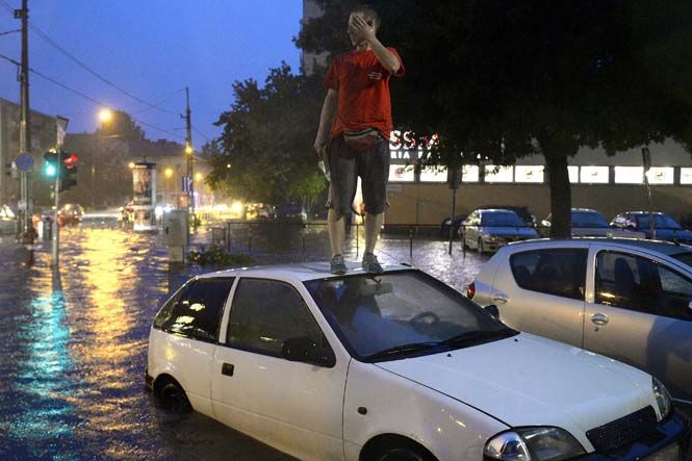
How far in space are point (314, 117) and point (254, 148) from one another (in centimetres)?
1042

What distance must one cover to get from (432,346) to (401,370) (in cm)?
53

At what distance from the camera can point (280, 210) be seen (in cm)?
5637

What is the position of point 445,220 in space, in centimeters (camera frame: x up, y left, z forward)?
(56, -538, 4227)

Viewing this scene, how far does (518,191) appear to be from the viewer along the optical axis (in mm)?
43680

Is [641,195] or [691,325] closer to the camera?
[691,325]

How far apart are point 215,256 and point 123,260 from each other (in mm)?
3783

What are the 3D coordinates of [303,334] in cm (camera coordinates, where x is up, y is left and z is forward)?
(-67, 28, 493)

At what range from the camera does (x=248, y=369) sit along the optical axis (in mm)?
5242

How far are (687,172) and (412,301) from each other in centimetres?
4319

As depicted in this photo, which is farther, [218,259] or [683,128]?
[218,259]

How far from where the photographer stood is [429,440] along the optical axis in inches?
157

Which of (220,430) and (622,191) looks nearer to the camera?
(220,430)

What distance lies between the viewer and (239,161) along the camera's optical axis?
159ft

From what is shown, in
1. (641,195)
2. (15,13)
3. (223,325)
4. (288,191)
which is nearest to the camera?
(223,325)

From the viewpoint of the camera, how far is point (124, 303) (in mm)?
13939

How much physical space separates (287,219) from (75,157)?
3346 cm

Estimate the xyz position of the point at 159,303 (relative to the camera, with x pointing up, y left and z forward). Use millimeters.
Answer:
(-1346, 3440, 13967)

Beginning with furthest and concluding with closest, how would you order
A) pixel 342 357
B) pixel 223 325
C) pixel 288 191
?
pixel 288 191 → pixel 223 325 → pixel 342 357

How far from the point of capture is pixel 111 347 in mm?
9804

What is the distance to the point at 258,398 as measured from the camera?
513cm

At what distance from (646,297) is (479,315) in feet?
6.66

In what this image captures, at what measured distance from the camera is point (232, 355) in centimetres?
543
